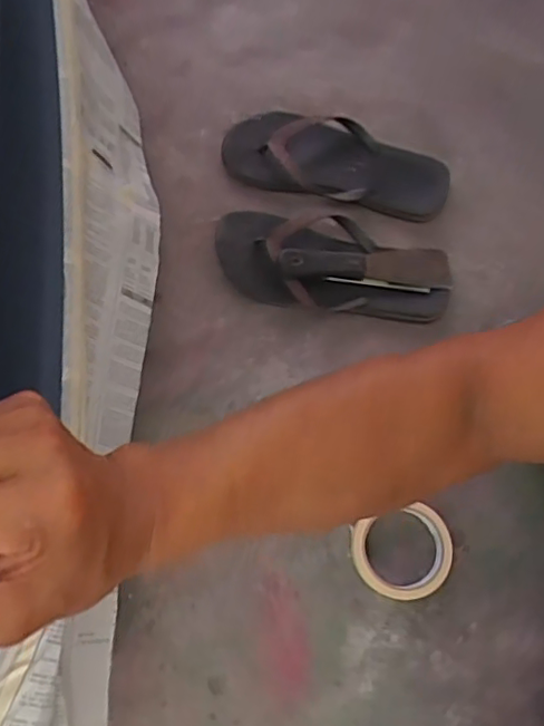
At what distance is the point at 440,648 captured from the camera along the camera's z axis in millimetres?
645

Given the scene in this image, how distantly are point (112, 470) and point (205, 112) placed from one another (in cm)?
62.0

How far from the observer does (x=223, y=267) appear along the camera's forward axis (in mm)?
724

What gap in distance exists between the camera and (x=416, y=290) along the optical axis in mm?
734

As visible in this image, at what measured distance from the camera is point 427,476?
36.0cm

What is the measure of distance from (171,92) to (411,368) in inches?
23.55

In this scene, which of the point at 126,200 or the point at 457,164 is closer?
the point at 126,200

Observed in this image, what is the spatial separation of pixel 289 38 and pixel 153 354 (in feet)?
1.541

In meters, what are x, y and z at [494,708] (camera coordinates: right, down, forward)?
(0.214, 0.333, 0.629)

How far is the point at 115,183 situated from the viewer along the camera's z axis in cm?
65.3

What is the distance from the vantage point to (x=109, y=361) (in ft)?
2.017

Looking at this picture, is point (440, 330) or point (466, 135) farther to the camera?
point (466, 135)

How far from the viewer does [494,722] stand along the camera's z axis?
0.626m

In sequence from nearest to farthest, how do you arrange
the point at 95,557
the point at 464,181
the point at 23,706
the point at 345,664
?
the point at 95,557 → the point at 23,706 → the point at 345,664 → the point at 464,181

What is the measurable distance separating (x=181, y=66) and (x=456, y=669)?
77.4 cm

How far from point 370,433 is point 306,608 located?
1.283 feet

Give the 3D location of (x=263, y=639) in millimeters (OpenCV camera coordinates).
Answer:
(-9, 278, 651)

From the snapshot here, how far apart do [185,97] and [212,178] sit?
0.382 ft

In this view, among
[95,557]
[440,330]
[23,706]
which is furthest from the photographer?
[440,330]

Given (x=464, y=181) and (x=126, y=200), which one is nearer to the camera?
(x=126, y=200)

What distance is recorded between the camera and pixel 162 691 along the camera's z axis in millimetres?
628

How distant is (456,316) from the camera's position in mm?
736

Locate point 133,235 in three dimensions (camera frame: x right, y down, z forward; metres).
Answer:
(-0.142, -0.130, 0.651)
